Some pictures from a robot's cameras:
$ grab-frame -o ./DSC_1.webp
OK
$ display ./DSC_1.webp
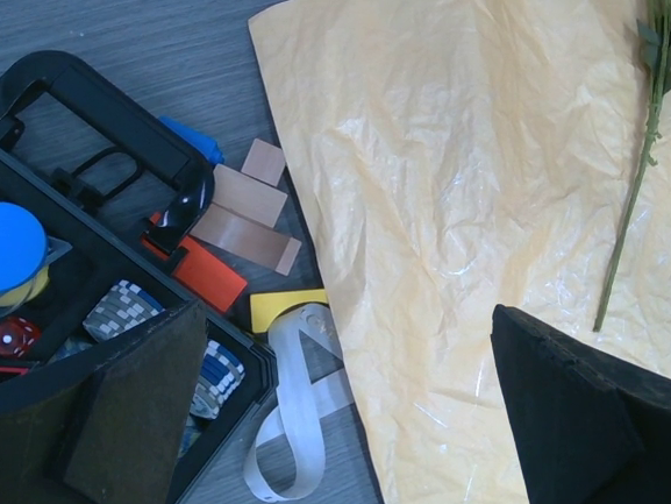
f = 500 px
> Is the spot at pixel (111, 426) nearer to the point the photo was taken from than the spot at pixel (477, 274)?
yes
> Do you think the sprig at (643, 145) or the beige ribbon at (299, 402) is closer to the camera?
Comparing how far the sprig at (643, 145) and the beige ribbon at (299, 402) are from the camera, the nearer is the beige ribbon.
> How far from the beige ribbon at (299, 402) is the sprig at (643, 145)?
The estimated distance from the beige ribbon at (299, 402) to the sprig at (643, 145) is 0.333 m.
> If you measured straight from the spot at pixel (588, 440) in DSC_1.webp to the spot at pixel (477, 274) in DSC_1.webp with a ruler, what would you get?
The vector from the spot at pixel (588, 440) in DSC_1.webp to the spot at pixel (477, 274) in DSC_1.webp has a length of 0.280 m.
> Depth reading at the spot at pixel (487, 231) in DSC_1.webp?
The spot at pixel (487, 231) in DSC_1.webp has a depth from the camera of 0.356 m.
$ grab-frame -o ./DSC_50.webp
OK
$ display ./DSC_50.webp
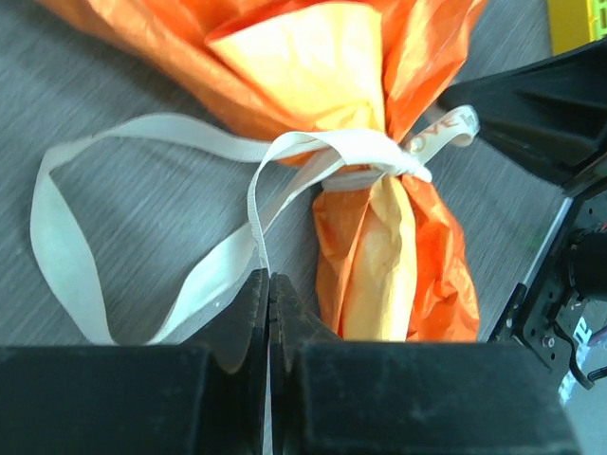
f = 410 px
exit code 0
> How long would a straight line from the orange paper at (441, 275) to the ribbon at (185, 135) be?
The orange paper at (441, 275) and the ribbon at (185, 135) sit about 0.163 m from each other.
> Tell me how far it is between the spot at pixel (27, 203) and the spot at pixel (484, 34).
Measured in 3D, the distance from the spot at pixel (27, 203) to the spot at pixel (484, 34) is 0.358 m.
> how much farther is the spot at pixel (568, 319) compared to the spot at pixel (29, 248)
From the viewpoint, the spot at pixel (568, 319) is farther than the spot at pixel (29, 248) by approximately 0.210 m.
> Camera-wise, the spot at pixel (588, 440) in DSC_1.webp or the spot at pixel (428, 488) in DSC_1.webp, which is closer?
Comparing the spot at pixel (588, 440) in DSC_1.webp and the spot at pixel (428, 488) in DSC_1.webp, the smaller distance from the camera belongs to the spot at pixel (588, 440) in DSC_1.webp.
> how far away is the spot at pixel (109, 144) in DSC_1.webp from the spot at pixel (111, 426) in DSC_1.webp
The 3D distance between the spot at pixel (111, 426) in DSC_1.webp and the spot at pixel (109, 144) in DSC_1.webp comes to 0.291 m.
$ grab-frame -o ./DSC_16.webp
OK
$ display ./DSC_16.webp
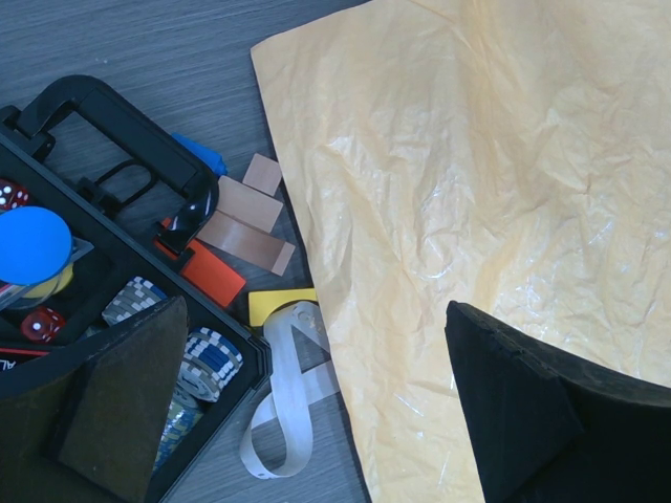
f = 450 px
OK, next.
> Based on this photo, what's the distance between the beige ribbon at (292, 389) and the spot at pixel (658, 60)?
Straight-line distance, the beige ribbon at (292, 389) to the spot at pixel (658, 60): 0.445 m.
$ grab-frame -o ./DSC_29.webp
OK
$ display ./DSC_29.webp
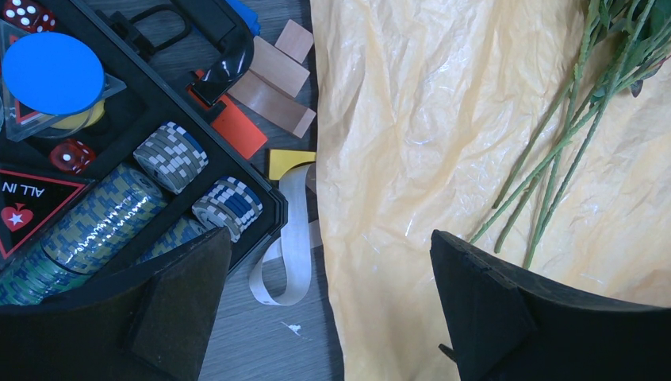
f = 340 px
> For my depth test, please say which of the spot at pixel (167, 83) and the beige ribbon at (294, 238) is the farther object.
Comparing how far the spot at pixel (167, 83) and the beige ribbon at (294, 238) are from the camera, the farther is the beige ribbon at (294, 238).
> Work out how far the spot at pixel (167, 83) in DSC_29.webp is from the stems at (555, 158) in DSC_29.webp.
The Euclidean distance from the spot at pixel (167, 83) in DSC_29.webp to the stems at (555, 158) in DSC_29.webp measures 0.375 m.
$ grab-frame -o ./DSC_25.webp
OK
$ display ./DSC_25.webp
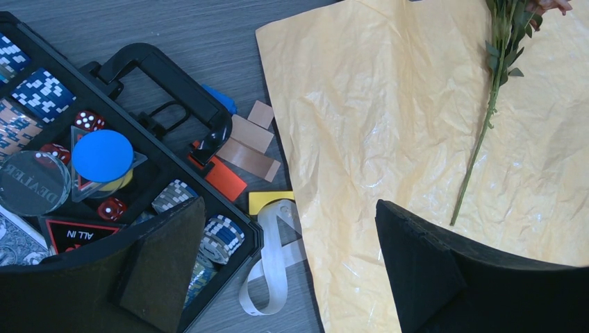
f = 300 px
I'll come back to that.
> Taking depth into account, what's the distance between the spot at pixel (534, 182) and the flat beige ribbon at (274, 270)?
The direct distance between the spot at pixel (534, 182) and the flat beige ribbon at (274, 270) works out to 0.370 m.
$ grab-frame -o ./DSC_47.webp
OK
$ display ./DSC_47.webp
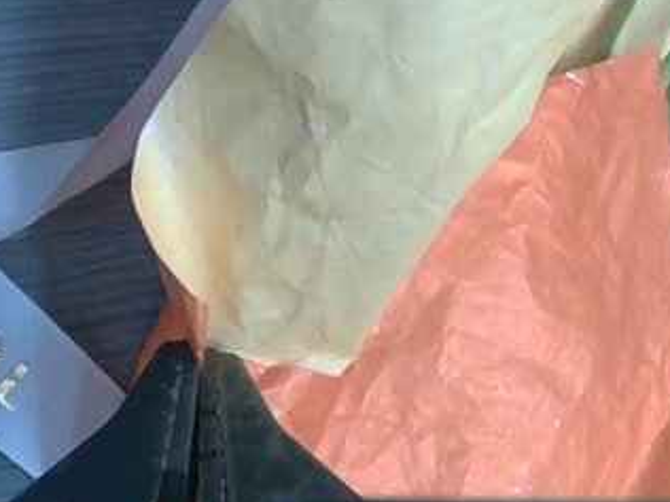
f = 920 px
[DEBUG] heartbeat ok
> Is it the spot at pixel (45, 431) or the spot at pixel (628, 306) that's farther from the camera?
Looking at the spot at pixel (45, 431) and the spot at pixel (628, 306), the one further back is the spot at pixel (628, 306).
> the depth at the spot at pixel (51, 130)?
Measured from the camera, the spot at pixel (51, 130) is 0.183 m away.
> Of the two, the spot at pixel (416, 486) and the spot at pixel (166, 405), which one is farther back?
Looking at the spot at pixel (416, 486) and the spot at pixel (166, 405), the one further back is the spot at pixel (416, 486).
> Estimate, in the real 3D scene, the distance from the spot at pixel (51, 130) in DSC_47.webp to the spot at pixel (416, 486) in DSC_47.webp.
The estimated distance from the spot at pixel (416, 486) in DSC_47.webp to the spot at pixel (51, 130) in DSC_47.webp is 0.112 m.
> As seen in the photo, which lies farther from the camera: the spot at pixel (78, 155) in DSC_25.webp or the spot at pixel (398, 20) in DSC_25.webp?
Seen from the camera, of the spot at pixel (78, 155) in DSC_25.webp and the spot at pixel (398, 20) in DSC_25.webp the further one is the spot at pixel (398, 20) in DSC_25.webp.
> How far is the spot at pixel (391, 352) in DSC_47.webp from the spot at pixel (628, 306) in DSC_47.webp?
The Euclidean distance from the spot at pixel (391, 352) in DSC_47.webp to the spot at pixel (628, 306) in DSC_47.webp measures 0.067 m.
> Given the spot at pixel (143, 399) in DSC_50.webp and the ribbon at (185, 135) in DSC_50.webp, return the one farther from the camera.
Of the two, the spot at pixel (143, 399) in DSC_50.webp and the ribbon at (185, 135) in DSC_50.webp, the farther is the ribbon at (185, 135) in DSC_50.webp.
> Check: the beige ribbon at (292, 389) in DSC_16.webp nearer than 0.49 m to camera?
yes
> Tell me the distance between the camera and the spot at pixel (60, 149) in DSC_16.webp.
The spot at pixel (60, 149) in DSC_16.webp sits 0.333 m from the camera.
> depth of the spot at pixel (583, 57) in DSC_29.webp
The camera sees the spot at pixel (583, 57) in DSC_29.webp at a depth of 0.348 m.
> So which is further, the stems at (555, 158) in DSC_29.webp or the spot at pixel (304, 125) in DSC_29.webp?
For the stems at (555, 158) in DSC_29.webp versus the spot at pixel (304, 125) in DSC_29.webp, the deeper object is the stems at (555, 158) in DSC_29.webp.
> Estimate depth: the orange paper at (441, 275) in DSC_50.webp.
The camera is separated from the orange paper at (441, 275) in DSC_50.webp by 0.238 m.
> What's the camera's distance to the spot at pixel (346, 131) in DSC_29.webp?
The estimated depth of the spot at pixel (346, 131) in DSC_29.webp from the camera is 0.279 m.
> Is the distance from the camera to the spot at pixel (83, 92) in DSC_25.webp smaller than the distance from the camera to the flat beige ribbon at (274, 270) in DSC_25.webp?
yes
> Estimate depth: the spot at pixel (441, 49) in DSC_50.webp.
Along the camera's viewing axis, the spot at pixel (441, 49) in DSC_50.webp is 0.217 m out.
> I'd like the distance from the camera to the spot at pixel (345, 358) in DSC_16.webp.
The spot at pixel (345, 358) in DSC_16.webp is at a depth of 0.332 m.
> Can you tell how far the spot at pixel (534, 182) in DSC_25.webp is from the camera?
The distance from the camera to the spot at pixel (534, 182) in DSC_25.webp is 0.406 m.
